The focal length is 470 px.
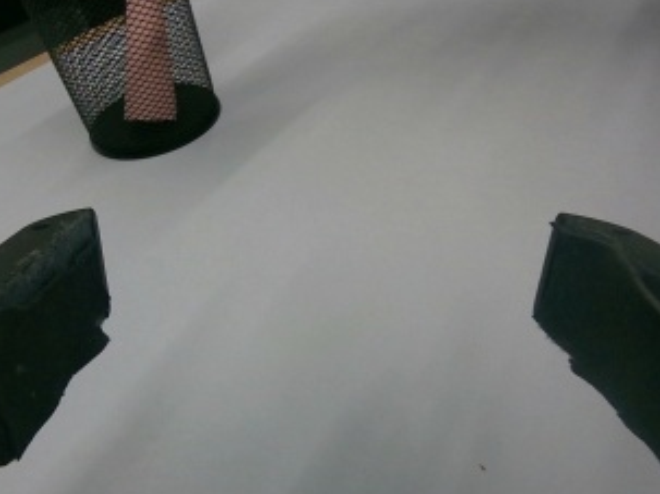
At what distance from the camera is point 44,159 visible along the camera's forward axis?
0.896 ft

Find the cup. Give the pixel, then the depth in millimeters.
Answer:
[136,81], 247 millimeters

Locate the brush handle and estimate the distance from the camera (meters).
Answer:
(149, 55), 0.241 meters

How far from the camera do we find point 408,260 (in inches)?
7.41

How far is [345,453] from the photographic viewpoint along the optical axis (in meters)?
0.13

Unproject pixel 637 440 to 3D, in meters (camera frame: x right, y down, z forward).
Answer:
(0.081, 0.052, 0.133)

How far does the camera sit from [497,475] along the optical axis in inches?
5.01

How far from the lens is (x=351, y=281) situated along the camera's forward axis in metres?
0.18

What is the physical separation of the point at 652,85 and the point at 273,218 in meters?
0.22

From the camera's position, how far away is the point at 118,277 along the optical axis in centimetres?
19.4

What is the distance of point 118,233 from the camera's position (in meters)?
0.21

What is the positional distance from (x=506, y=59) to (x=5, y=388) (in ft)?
1.05

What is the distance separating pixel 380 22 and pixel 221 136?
18.0 centimetres

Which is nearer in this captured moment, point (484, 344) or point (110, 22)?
point (484, 344)

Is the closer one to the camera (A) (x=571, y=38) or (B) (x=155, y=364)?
(B) (x=155, y=364)

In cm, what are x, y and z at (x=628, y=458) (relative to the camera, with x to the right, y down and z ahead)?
(7.7, 5.5, 12.9)

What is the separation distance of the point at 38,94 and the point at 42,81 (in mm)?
26

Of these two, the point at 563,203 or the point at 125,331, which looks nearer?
the point at 125,331

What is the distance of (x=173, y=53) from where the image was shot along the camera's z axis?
9.92 inches
